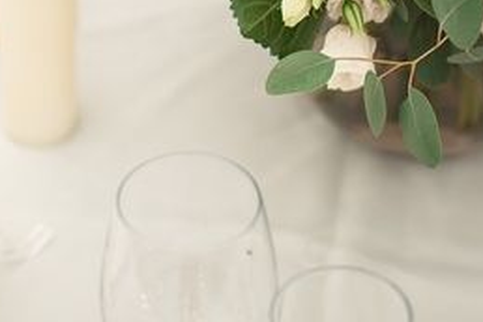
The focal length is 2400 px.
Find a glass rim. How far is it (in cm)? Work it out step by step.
Location: (191, 156)
Endpoints: (117, 188), (259, 190)
Size in pixels = √((259 − 117)² + (190 − 188)²) = 142 px
Actual size ≈ 6.8 cm
Depth = focal length × actual size / size in pixels = 2400 × 6.8 / 142 = 114.9 cm
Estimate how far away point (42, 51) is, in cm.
137.0
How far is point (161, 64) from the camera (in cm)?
147.4
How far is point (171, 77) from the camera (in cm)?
146.4
